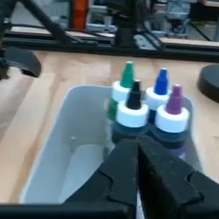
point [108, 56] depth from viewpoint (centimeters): 65.2
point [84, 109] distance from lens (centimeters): 33.2
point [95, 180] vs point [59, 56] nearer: point [95, 180]
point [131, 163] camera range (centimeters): 8.0
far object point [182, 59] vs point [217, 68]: point [182, 59]
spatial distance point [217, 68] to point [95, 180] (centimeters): 54.7
